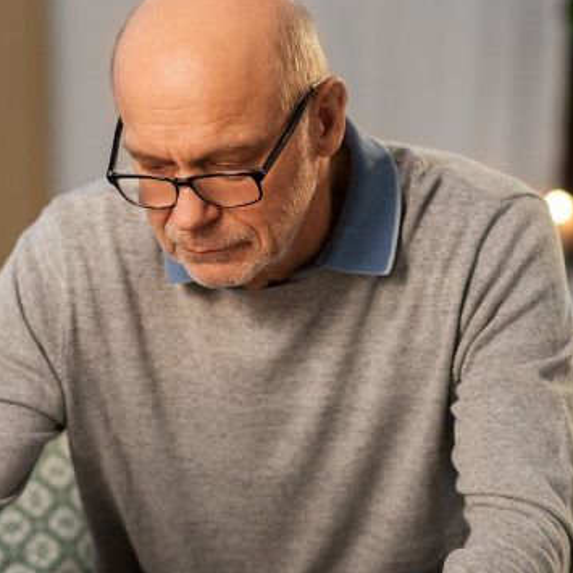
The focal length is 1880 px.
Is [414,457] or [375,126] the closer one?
[414,457]

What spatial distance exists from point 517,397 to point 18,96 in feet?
9.99

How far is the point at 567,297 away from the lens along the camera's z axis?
1.74 metres

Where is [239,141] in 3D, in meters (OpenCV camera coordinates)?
(-0.04, -0.12, 1.58)

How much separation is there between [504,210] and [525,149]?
253 centimetres

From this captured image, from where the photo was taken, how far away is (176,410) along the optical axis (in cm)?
179

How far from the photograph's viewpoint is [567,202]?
162 inches

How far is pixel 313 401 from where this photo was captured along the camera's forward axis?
5.76ft

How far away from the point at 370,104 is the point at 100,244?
2627mm

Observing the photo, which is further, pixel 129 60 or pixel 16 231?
pixel 16 231

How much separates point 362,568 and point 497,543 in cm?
29

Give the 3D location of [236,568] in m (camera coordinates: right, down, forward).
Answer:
(-0.05, 0.27, 1.80)

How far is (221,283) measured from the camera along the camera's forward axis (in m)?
1.64

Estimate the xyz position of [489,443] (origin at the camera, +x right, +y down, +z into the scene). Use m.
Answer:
(0.17, 0.13, 1.60)

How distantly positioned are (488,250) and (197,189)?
306 mm

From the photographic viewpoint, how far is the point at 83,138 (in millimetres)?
4626

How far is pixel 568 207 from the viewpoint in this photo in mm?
4113

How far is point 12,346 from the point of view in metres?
1.78

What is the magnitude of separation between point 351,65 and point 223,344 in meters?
2.70

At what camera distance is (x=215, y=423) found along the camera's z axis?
1778 millimetres
